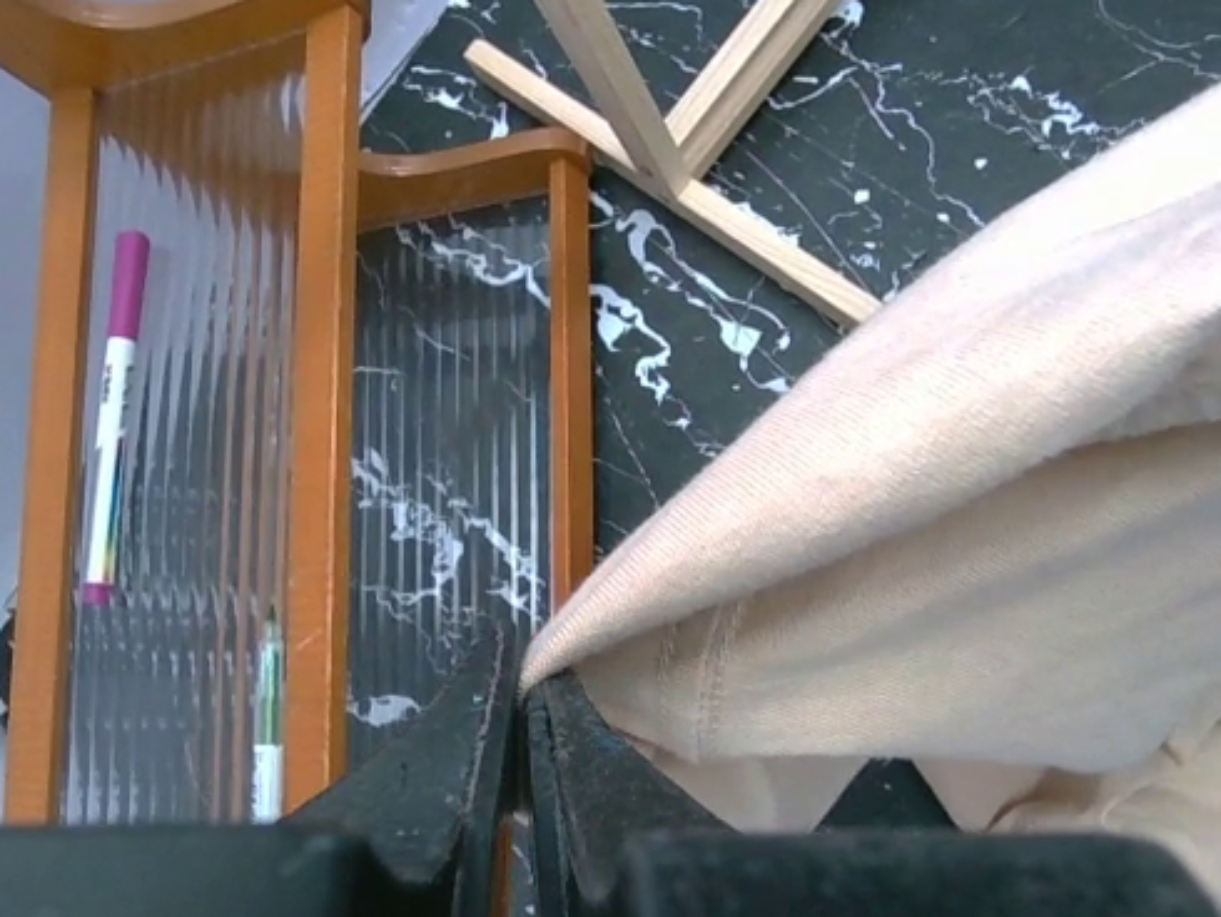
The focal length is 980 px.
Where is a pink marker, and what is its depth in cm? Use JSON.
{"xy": [133, 247], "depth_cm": 36.8}
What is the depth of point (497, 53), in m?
0.485
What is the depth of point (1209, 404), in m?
0.127
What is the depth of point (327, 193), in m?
0.342
